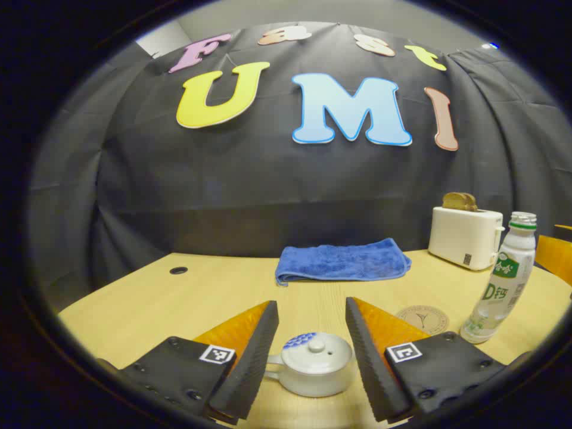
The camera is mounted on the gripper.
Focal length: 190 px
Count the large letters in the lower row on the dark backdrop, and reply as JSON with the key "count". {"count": 3}
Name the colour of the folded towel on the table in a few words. Blue
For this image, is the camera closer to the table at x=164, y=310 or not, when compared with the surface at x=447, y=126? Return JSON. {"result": true}
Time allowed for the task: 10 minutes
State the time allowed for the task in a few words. 10 minutes
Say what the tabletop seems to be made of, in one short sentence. The tabletop seems to be made of light wood.
